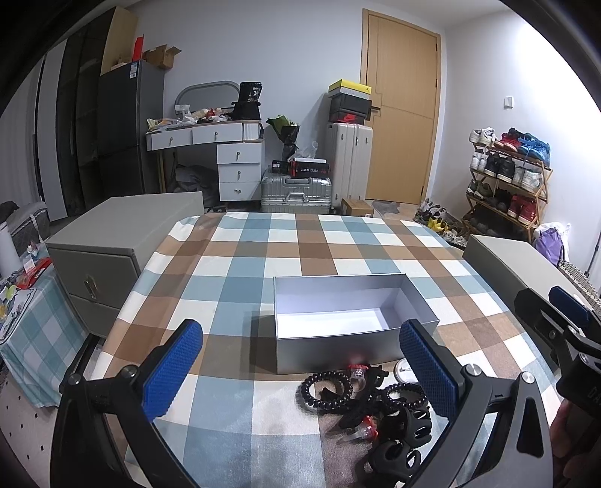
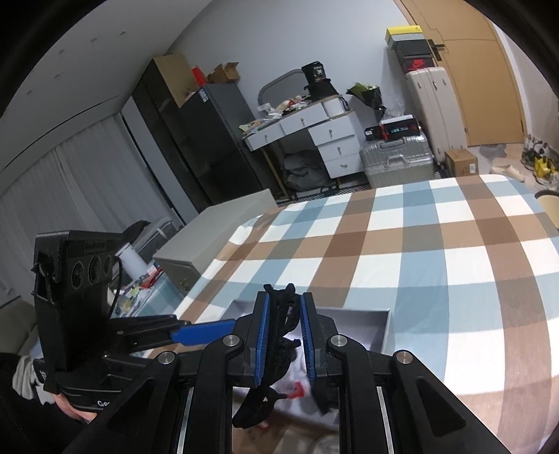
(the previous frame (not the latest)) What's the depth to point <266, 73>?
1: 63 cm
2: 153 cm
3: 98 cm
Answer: 2: 153 cm
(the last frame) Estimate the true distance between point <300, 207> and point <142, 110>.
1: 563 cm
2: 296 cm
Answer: 2: 296 cm
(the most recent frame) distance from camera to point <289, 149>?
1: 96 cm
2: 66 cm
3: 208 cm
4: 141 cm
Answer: 3: 208 cm
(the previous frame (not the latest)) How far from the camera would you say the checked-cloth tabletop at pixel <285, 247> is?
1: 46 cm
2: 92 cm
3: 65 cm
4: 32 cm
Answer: 1: 46 cm
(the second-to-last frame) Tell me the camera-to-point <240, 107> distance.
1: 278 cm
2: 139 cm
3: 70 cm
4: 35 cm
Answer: 2: 139 cm
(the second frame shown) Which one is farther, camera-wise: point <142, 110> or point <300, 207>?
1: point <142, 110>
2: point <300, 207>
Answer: 1: point <142, 110>
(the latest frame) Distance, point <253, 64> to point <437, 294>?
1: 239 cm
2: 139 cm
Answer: 1: 239 cm
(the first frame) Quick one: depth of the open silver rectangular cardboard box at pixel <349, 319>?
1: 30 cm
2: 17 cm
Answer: 1: 30 cm
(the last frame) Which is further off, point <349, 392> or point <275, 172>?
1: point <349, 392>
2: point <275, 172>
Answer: 2: point <275, 172>
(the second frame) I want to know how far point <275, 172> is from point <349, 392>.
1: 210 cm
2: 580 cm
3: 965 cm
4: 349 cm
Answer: 1: 210 cm
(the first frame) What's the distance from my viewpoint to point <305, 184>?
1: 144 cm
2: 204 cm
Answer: 1: 144 cm
